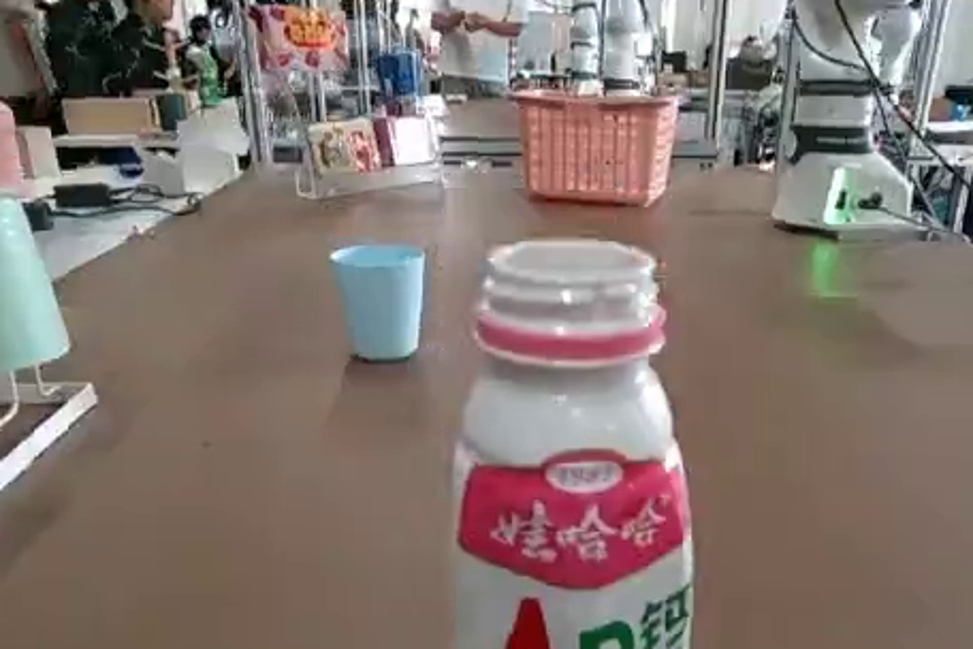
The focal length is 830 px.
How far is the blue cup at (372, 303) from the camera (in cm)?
65.8
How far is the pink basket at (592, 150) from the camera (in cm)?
142.9
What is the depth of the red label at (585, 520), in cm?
18.3
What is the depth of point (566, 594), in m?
0.174
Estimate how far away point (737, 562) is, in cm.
42.5
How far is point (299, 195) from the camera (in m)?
1.445
